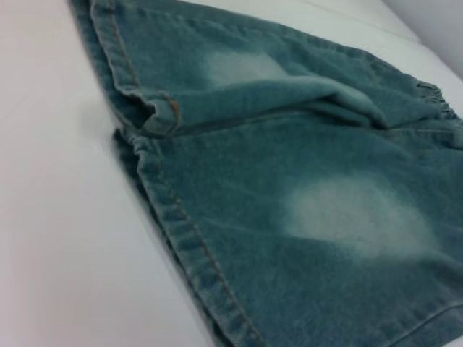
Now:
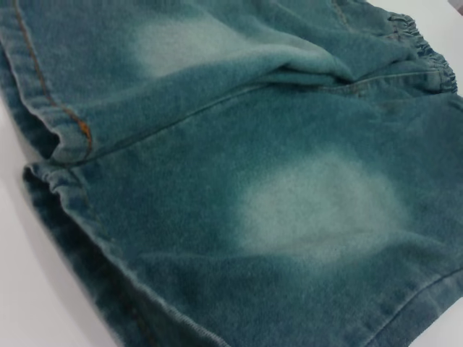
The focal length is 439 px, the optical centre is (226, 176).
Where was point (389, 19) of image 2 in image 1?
[418, 85]
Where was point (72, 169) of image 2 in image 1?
[152, 140]
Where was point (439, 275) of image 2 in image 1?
out of view
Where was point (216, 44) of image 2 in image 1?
[271, 75]
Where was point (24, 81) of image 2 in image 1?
[118, 72]
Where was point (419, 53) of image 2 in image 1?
[445, 117]
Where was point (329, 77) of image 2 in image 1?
[367, 118]
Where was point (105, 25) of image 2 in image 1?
[181, 46]
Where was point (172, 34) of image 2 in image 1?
[235, 62]
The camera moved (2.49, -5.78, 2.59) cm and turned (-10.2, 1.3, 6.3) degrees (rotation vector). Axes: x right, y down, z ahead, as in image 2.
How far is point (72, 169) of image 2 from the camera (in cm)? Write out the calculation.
Match in image 1: (152, 140)
Lens distortion: small
Without the rotation = (152, 140) rotated by (10.2, -1.3, -6.3) degrees = (131, 68)
Disparity in y = 68 − 169 = -101 px
Pixels from centre = 68 − 176 = -108 px
Depth = (focal length × move down − pixels from centre × move ahead) ÷ disparity = (439 × (-5.78) − (-108) × 2.59) ÷ (-101) = (-2537.42 − (-279.72)) ÷ (-101) = -2257.7 ÷ (-101) = 22.4 cm
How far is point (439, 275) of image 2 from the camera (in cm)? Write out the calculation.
Match in image 1: out of view, so can't triangulate
Depth by eye ≈ 30.7 cm
